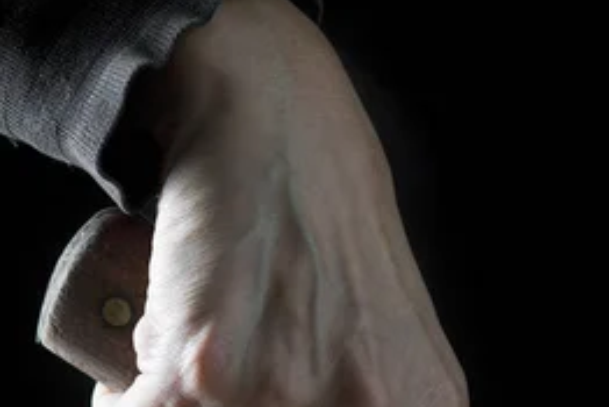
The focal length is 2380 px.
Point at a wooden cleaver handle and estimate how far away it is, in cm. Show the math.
Location: (98, 298)
Edge pixels: (87, 373), (115, 210)
Span in the image = sqrt((115 - 87)^2 + (373 - 210)^2) = 165 px
True span: about 3.9 cm
Distance = focal length * true span / span in the image = 2380 * 3.9 / 165 = 56.3 cm
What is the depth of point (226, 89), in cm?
56.9
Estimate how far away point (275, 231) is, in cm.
55.8
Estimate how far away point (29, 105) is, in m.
0.579
